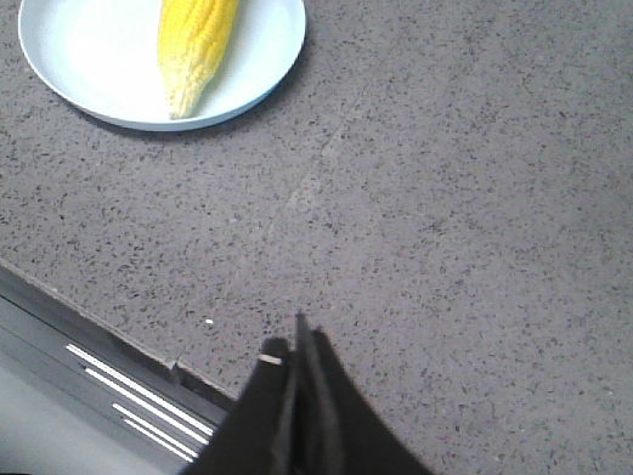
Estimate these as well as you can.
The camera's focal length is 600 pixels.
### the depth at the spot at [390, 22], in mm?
437 mm

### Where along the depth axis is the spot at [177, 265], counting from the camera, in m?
0.325 m

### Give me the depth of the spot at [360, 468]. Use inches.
2.8 in

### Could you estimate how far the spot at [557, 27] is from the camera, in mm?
456 mm

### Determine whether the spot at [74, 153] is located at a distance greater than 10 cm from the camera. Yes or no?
yes

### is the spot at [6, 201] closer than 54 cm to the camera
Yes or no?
yes

